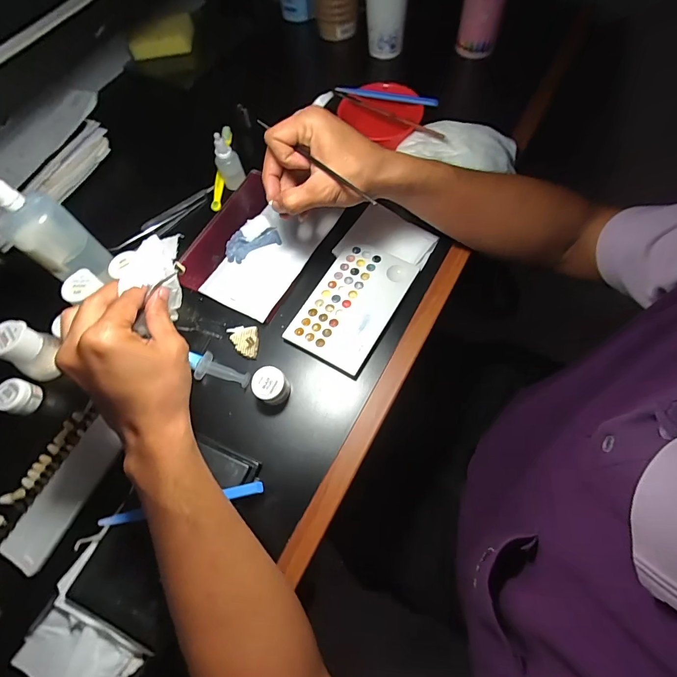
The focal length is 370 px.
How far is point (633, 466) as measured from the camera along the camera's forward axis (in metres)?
0.204

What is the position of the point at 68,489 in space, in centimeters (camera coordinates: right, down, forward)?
(-25.7, 14.4, 35.0)

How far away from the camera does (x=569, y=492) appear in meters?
0.266

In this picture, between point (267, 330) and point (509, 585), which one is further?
point (267, 330)

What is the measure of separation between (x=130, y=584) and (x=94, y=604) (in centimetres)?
3.8

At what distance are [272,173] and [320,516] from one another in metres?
0.328

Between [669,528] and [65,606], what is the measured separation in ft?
1.375

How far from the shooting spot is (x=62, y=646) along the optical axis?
0.973 ft

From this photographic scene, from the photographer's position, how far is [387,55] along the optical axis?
609mm

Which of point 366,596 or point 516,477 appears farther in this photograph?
point 366,596

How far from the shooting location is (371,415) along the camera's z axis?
1.202 ft

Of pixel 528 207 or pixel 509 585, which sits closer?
pixel 509 585

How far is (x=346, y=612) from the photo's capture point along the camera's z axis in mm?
500

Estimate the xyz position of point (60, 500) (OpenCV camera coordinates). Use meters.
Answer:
(-0.263, 0.153, 0.347)

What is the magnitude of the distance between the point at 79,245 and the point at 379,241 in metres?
0.348

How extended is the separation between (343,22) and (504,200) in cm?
50.3

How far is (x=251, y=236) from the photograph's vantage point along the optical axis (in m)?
0.452

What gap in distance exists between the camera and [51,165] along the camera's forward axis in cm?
52.4

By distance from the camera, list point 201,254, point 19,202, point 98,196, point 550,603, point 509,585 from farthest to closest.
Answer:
point 98,196 > point 201,254 > point 19,202 > point 509,585 > point 550,603

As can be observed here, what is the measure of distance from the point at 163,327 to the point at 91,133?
437mm

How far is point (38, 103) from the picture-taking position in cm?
56.7

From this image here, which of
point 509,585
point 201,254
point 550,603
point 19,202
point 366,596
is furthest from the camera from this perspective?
point 366,596

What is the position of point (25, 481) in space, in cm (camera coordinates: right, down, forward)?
(-30.6, 14.0, 35.9)
